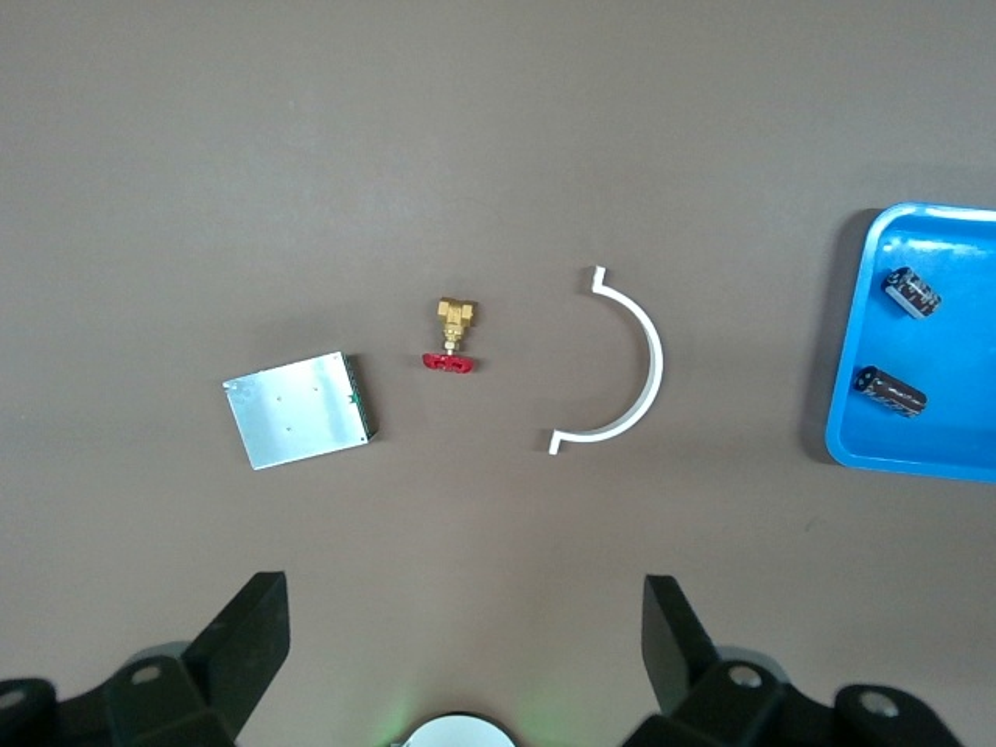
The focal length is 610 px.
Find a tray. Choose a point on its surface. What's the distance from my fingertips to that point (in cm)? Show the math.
Where the fingertips would meet: at (465, 608), depth ≈ 16.4 cm
Tray: at (942, 354), depth ≈ 61.4 cm
Forward = object depth - fingertip depth = 61.4 - 16.4 = 45.0 cm
Right of the fingertips ≈ 46.1 cm
Down from the fingertips ≈ -8.9 cm
Distance = √(forward² + right² + down²) = √(45.0² + 46.1² + (-8.9)²) = 65.0 cm
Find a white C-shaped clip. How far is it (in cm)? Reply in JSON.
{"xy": [585, 436], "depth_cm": 62.1}
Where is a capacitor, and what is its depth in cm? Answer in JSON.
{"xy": [873, 382], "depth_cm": 59.6}
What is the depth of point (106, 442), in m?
0.672
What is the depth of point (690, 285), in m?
0.614
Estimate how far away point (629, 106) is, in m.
0.585
